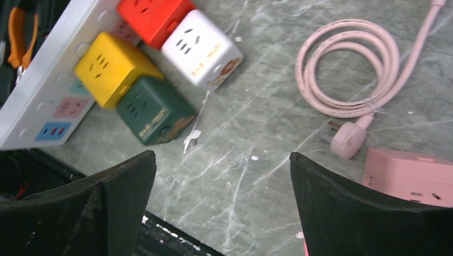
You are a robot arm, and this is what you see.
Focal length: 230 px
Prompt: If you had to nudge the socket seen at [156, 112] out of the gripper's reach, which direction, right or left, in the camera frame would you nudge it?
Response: left

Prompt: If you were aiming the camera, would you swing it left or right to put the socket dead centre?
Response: left

